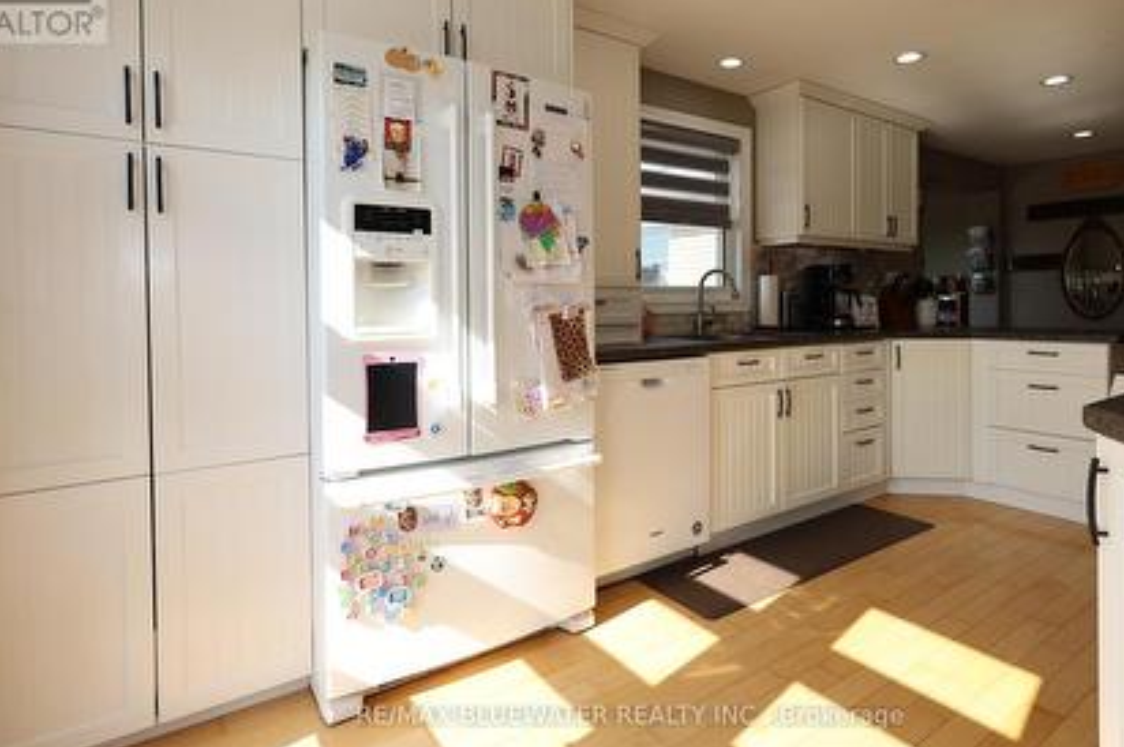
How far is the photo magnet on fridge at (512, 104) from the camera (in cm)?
195.3
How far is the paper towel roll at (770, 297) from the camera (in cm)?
375.6
